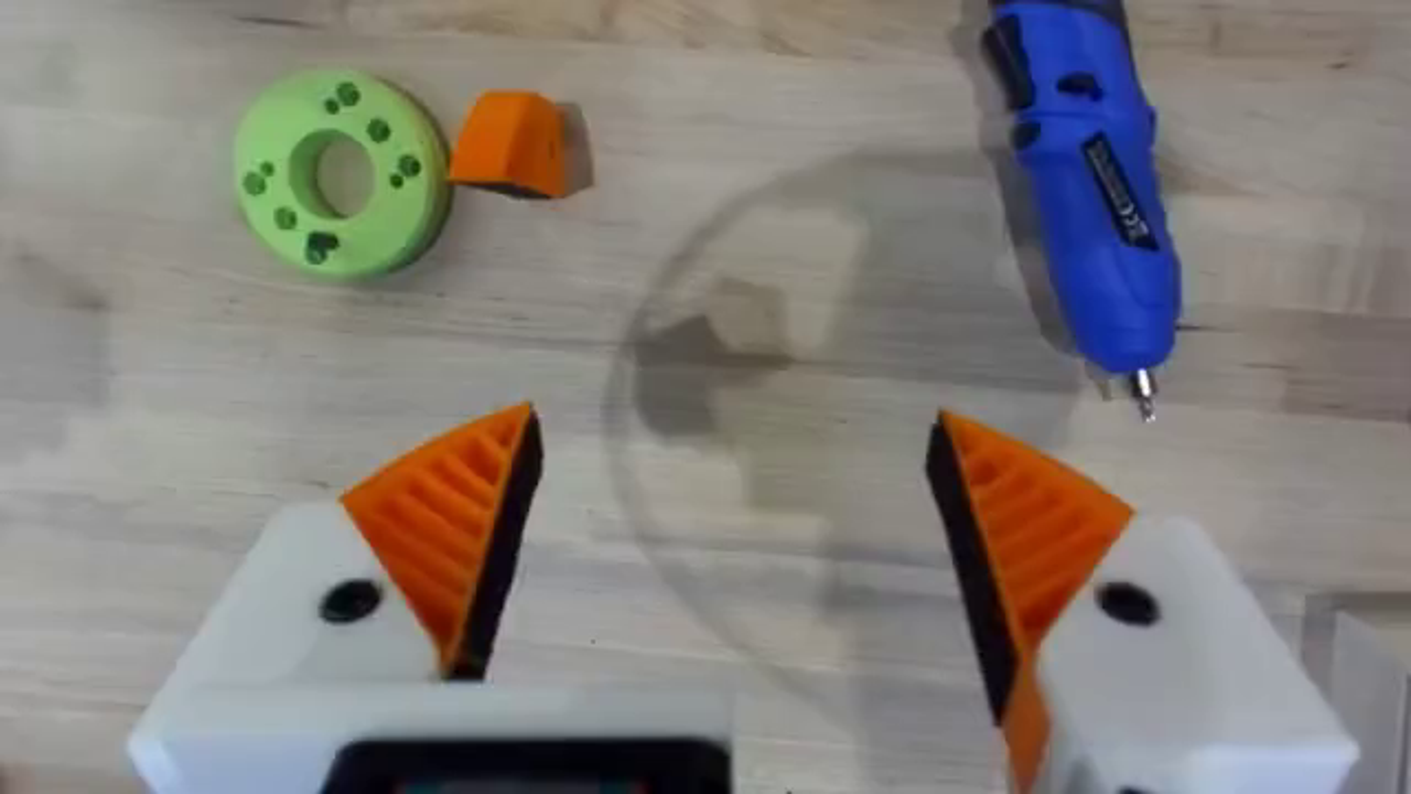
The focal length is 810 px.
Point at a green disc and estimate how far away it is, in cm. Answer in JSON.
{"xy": [325, 106], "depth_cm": 34.4}
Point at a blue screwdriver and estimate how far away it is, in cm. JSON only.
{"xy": [1054, 43], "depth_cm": 30.9}
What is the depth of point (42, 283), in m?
0.383
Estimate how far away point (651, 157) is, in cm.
36.0
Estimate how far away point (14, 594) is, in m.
0.412
